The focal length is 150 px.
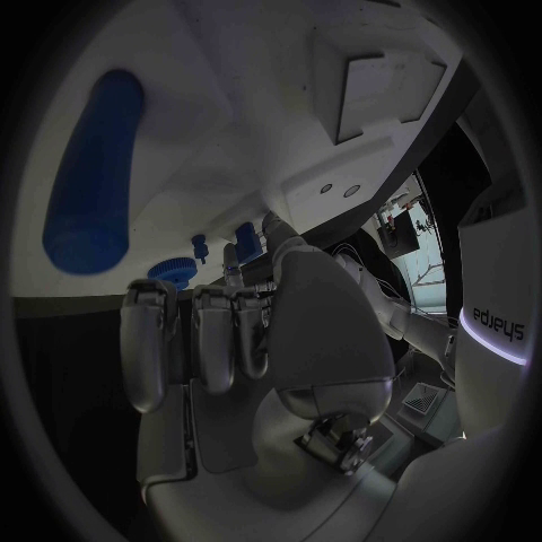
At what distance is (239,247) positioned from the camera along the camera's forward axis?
0.457ft

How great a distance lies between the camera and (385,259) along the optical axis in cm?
109.9

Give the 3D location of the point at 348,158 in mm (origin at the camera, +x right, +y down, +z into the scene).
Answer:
(68, -74, 102)

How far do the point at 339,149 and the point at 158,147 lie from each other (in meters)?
0.115

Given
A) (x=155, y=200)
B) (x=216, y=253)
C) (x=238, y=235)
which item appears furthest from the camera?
(x=216, y=253)

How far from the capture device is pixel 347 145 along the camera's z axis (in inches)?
3.56

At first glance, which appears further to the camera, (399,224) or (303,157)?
(399,224)

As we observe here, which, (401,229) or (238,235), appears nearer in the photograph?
(238,235)

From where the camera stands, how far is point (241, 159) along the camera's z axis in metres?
0.079

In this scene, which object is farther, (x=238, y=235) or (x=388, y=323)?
(x=388, y=323)

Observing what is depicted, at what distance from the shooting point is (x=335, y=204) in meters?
0.188

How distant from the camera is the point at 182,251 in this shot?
14.2 cm

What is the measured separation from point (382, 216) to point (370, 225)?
204 millimetres

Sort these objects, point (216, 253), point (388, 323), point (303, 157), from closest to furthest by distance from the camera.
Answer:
1. point (303, 157)
2. point (216, 253)
3. point (388, 323)

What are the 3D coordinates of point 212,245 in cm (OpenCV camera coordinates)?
(-6.0, -2.2, 16.4)

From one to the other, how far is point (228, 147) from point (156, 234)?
79 millimetres

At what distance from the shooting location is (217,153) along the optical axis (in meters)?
0.068

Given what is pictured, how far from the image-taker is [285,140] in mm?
76

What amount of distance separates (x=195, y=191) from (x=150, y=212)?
1.26 inches

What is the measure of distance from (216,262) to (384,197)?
0.365 m

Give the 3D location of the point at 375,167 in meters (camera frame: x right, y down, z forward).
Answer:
(0.117, -0.089, 0.125)

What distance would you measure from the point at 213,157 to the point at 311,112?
5.5cm

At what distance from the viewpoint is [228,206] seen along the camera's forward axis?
0.373 ft
